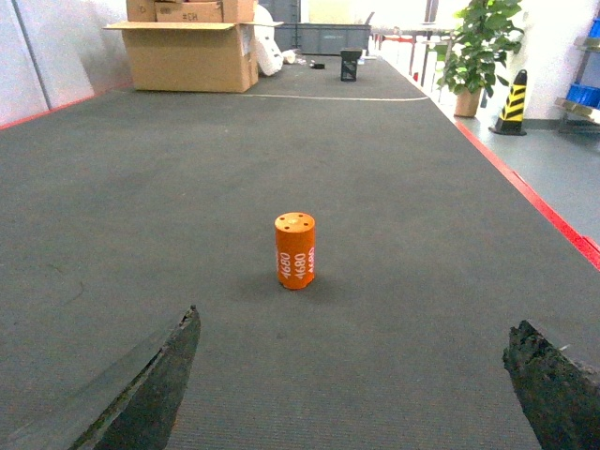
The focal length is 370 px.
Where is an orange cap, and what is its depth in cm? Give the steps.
Position in the image: (294, 227)
Opposite edges: (294, 212), (294, 289)
Span in the image = 289 - 212 = 77 px
Physical span: about 8.8 cm
Depth = focal length * physical span / span in the image = 370 * 8.8 / 77 = 42.3 cm
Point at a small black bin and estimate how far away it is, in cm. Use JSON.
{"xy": [351, 55], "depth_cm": 169.2}
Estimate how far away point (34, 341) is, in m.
0.358
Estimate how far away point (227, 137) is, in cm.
95.2
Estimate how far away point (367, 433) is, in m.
0.284
